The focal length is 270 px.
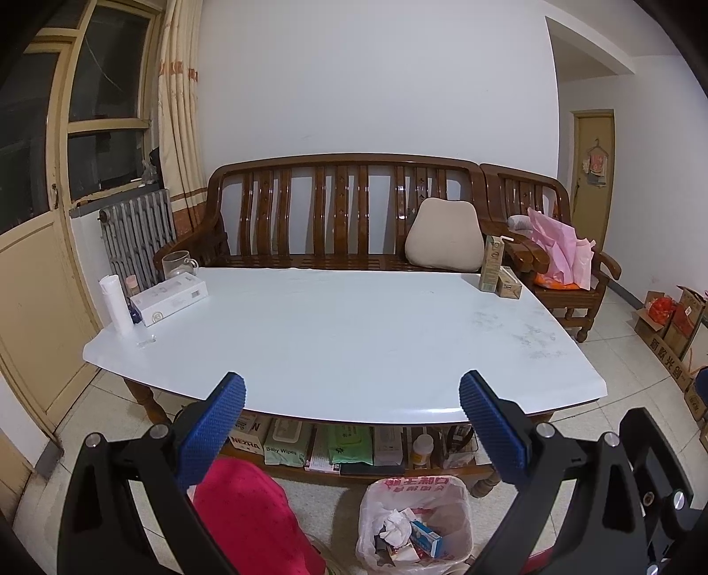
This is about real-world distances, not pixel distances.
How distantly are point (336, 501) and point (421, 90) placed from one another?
6.325ft

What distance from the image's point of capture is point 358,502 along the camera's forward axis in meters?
0.61

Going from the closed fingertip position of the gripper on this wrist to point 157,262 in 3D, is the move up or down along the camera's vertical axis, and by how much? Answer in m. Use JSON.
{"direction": "up", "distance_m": 0.191}

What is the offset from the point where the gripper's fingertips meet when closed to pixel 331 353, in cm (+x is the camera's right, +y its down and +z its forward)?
(-3.2, 5.5, 30.3)

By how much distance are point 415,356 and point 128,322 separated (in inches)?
23.38

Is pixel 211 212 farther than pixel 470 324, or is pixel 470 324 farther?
pixel 211 212

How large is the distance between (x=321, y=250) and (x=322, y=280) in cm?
86.6

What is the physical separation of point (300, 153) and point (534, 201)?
1.50m

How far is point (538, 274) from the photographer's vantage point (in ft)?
3.28

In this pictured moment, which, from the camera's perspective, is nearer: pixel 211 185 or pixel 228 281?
pixel 228 281

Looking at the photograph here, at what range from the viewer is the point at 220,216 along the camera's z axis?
1.48 metres

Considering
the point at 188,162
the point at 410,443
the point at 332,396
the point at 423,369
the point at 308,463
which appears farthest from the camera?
the point at 188,162

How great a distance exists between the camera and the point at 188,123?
3.716ft

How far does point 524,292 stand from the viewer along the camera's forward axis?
1.988 feet

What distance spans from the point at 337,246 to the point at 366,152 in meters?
0.58

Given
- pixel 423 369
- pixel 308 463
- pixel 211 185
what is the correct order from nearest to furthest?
pixel 423 369, pixel 308 463, pixel 211 185

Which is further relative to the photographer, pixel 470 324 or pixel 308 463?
pixel 308 463

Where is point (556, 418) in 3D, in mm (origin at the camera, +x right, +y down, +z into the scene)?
(807, 478, 768)

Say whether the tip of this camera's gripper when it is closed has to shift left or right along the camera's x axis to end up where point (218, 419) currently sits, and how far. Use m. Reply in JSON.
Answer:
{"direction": "left", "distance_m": 0.048}

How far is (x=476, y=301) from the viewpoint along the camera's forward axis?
57.2 centimetres

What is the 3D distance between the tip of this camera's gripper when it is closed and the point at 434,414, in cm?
24.8

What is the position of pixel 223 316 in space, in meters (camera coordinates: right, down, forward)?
(-0.270, 0.038, 0.527)

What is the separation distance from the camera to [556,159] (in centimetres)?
128.1

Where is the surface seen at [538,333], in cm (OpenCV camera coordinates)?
(37.5, 7.2, 44.8)

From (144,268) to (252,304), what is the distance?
3.120ft

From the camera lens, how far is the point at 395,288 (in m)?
0.64

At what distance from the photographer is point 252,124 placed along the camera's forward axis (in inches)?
52.63
